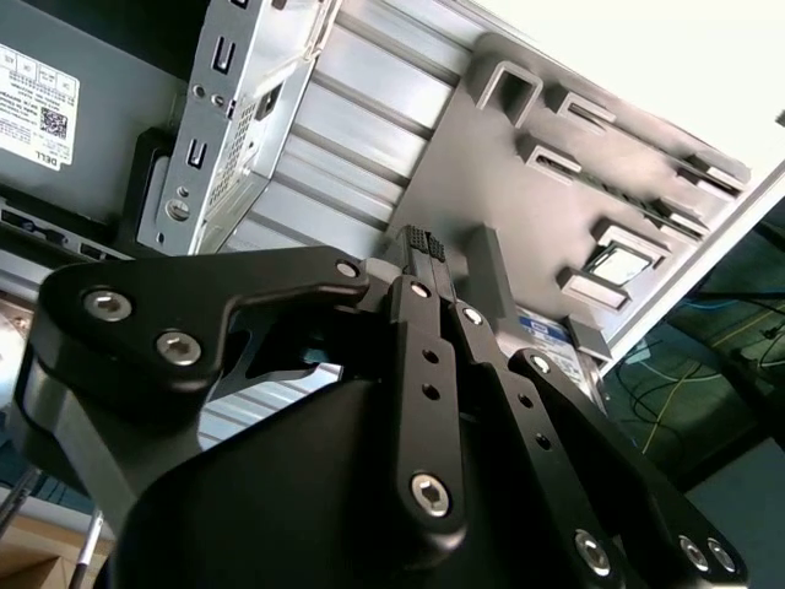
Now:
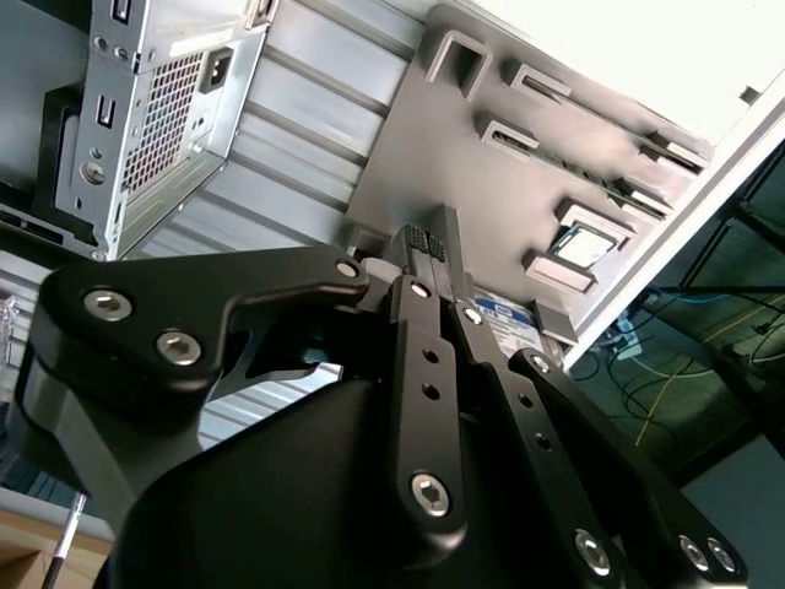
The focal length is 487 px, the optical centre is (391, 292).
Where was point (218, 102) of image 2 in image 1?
[266, 125]
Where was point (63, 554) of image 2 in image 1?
[86, 560]
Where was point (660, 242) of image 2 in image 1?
[692, 260]
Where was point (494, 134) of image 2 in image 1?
[539, 158]
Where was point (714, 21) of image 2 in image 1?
[755, 49]
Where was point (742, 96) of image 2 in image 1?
[778, 119]
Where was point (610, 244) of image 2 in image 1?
[645, 263]
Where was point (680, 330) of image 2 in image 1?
[689, 335]
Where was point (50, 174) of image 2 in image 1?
[135, 211]
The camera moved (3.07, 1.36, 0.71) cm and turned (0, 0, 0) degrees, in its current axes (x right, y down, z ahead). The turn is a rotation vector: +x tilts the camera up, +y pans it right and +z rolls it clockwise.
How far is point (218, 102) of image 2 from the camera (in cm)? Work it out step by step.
In image 1: (266, 125)
Lens distortion: small
With the camera's turn undone = (266, 125) rotated by (0, 0, 0) degrees = (266, 125)
Disparity in x = 266 - 218 = 48 px
Pixels from centre = 266 - 391 = -125 px
Depth = (focal length * move right - pixels from centre * move ahead) / disparity = (487 * 3.07 - (-125) * 0.71) / 48 = (1495.09 - (-88.75)) / 48 = 1583.84 / 48 = 33.0 cm
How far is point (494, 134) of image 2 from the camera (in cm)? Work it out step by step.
In image 1: (539, 158)
Lens distortion: small
With the camera's turn undone = (539, 158) rotated by (0, 0, 0) degrees = (539, 158)
Disparity in x = 539 - 494 = 45 px
Pixels from centre = 539 - 391 = 148 px
Depth = (focal length * move right - pixels from centre * move ahead) / disparity = (487 * 3.07 - 148 * 0.71) / 45 = (1495.09 - 105.08) / 45 = 1390.01 / 45 = 30.9 cm
